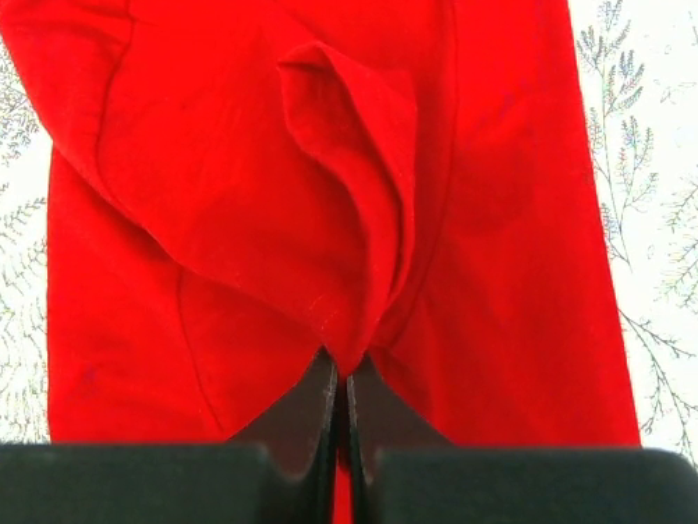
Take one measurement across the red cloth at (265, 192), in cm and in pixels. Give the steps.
Real span ≈ 22.5 cm
Opposite edges: (50, 192), (594, 192)
Span in pixels = 594 - 50 = 544 px
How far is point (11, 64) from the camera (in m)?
0.248
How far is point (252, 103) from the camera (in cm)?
21.3
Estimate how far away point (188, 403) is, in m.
0.215
